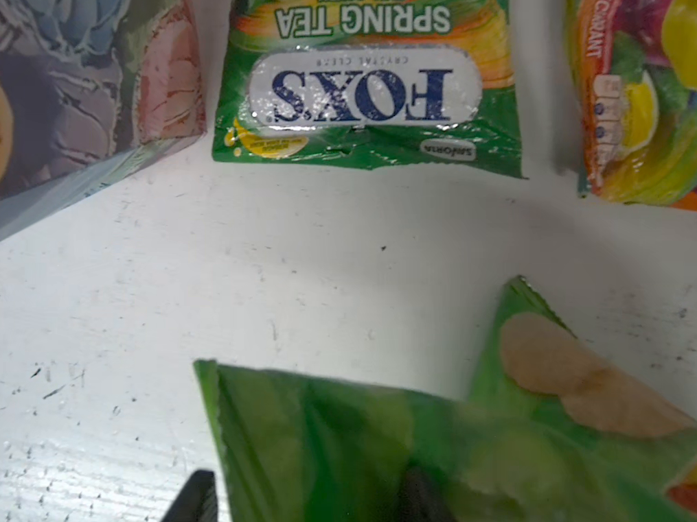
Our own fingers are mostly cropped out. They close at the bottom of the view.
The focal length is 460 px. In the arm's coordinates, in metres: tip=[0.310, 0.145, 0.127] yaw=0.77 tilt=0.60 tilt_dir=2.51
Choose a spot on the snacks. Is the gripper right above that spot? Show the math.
Snacks: pixel (364, 37)
Going straight down, the gripper lands at: (309, 493)
Offset right in the picture ≈ 0.013 m
Offset up in the picture ≈ 0.135 m
Picture right, in the arm's axes = (cos(yaw), sin(yaw)) = (cos(0.77), sin(0.77)) = (0.718, 0.696)
Picture up, in the arm's axes = (-sin(yaw), cos(yaw)) = (-0.696, 0.718)
Move = offset right * picture right + offset up * picture up = 0.013 * (0.718, 0.696) + 0.135 * (-0.696, 0.718) = (-0.085, 0.106) m
Goal = tip + move = (0.310, 0.145) + (-0.085, 0.106) = (0.225, 0.251) m
Distance to move = sqrt((-0.085)^2 + 0.106^2) = 0.136 m
Lined up (within 0.02 m)? 0.136 >= 0.02, so no
